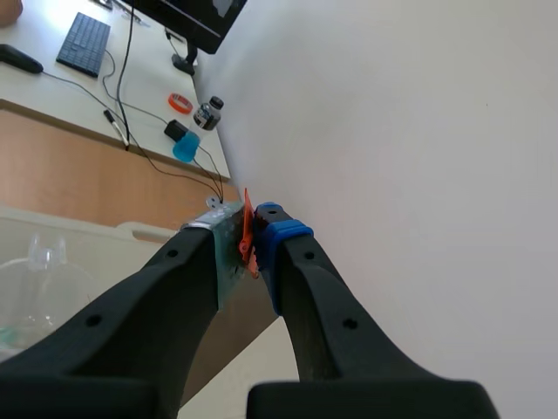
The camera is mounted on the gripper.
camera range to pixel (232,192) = 44 inches
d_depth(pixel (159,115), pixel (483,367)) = 24 inches
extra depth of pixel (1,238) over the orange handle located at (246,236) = 10 inches
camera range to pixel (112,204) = 30 inches
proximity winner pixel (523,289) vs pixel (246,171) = Pixel (523,289)
